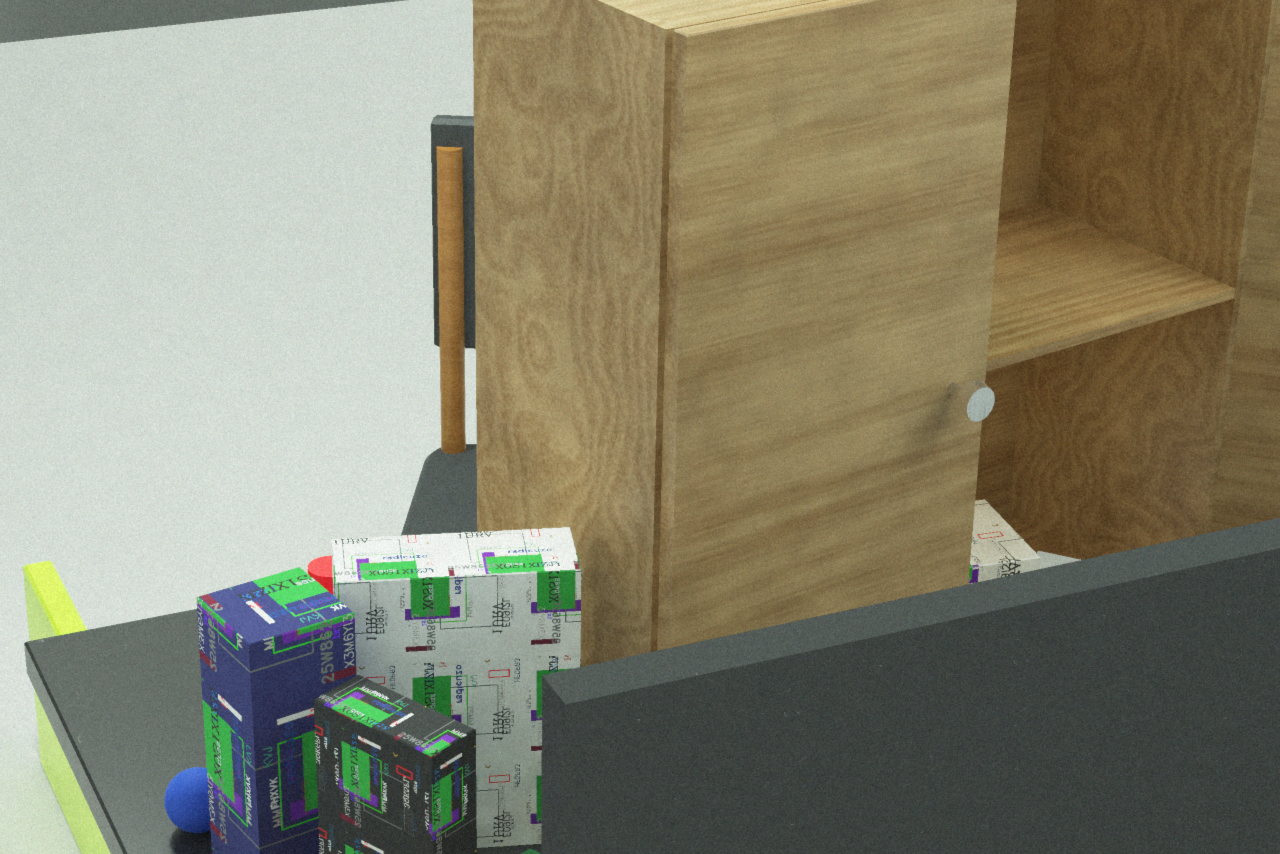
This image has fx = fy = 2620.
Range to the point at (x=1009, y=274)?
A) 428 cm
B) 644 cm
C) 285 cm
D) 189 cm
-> D) 189 cm
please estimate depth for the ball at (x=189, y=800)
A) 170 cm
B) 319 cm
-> A) 170 cm
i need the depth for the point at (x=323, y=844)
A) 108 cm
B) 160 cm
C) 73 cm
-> B) 160 cm
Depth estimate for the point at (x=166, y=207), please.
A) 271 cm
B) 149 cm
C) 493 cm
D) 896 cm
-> C) 493 cm
